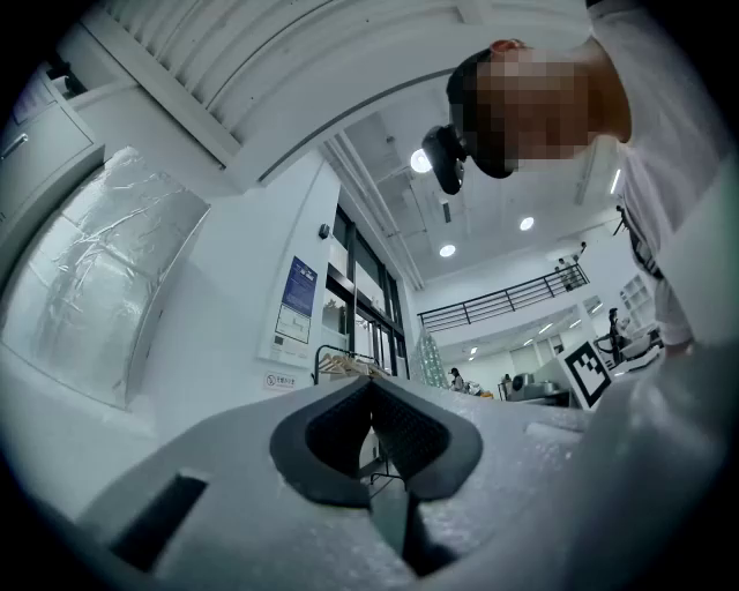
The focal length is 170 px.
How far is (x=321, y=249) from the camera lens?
184.2cm

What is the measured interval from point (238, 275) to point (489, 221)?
613.9cm

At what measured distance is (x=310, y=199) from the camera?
6.304ft

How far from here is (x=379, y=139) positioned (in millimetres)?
3169

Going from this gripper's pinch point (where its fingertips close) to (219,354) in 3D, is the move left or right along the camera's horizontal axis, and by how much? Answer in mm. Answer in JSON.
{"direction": "left", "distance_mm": 780}

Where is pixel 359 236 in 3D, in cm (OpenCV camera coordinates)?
(-23.7, -141.0, 422.3)

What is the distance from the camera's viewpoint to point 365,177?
10.558ft

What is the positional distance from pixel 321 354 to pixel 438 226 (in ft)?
16.20

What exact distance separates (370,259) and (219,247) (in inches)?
158.32

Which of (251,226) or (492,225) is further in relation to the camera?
(492,225)

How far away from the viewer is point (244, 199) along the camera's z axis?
3.478 feet

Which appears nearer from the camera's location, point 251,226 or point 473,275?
point 251,226

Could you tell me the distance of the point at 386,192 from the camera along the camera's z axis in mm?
4066

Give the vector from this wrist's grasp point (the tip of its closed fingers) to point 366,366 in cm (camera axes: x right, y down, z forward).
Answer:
(-3.1, 60.6, 136.8)

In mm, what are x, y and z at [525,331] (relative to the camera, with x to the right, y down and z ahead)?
(5458, 1377, 4799)

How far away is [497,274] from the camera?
5.36 meters

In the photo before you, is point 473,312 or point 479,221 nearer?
point 479,221

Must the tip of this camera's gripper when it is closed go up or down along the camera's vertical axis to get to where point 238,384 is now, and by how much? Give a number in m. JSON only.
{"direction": "down", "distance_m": 0.448}

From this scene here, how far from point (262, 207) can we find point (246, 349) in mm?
1111

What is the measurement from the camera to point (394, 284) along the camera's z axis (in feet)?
19.17

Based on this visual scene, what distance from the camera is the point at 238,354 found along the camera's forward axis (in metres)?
0.81

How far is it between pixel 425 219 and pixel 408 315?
2899 millimetres

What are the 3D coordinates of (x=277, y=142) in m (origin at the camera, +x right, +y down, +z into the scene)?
(-0.568, -0.934, 0.810)

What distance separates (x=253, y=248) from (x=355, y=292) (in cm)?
187.4

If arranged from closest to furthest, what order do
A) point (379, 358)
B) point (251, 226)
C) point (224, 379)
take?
point (224, 379), point (251, 226), point (379, 358)

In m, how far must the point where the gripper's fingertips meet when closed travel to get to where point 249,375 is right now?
1.08

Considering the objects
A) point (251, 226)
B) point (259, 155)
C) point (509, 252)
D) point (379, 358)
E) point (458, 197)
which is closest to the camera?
point (259, 155)
